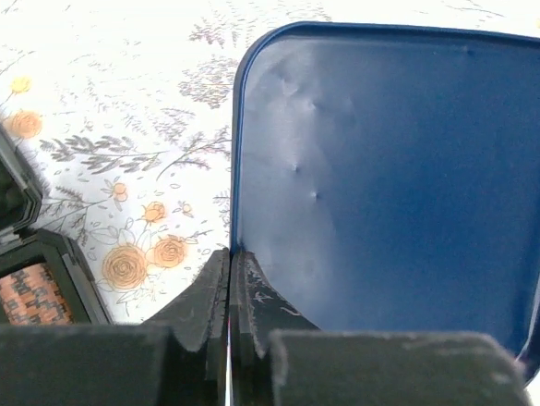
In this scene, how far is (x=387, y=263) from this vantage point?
0.176m

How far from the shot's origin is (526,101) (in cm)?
18.4

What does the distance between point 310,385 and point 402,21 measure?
1.599 ft

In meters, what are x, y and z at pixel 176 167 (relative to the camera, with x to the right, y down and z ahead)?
(-0.088, -0.033, 0.369)

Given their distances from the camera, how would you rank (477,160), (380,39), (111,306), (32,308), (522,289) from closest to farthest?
(380,39) < (477,160) < (522,289) < (32,308) < (111,306)

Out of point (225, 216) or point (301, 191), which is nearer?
point (301, 191)

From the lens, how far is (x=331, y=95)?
0.501 ft

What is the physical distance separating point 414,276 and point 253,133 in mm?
99

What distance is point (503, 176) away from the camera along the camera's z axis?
0.618 ft

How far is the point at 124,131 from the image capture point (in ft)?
1.195

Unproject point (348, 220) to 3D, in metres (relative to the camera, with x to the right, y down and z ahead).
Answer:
(0.032, 0.007, 0.165)

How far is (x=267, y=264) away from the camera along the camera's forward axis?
15.6 centimetres

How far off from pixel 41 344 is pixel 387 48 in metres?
0.158

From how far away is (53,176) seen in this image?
1.128 feet

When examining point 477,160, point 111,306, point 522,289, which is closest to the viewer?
point 477,160

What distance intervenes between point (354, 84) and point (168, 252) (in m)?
0.251

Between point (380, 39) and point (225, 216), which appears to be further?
point (225, 216)

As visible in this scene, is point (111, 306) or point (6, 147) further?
point (111, 306)

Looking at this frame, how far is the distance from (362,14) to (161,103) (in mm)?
239

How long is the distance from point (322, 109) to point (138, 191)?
9.84 inches

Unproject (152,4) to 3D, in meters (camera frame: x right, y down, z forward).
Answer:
(-0.118, -0.200, 0.392)

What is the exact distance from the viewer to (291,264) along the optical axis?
0.525 ft

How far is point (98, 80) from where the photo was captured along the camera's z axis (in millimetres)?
367
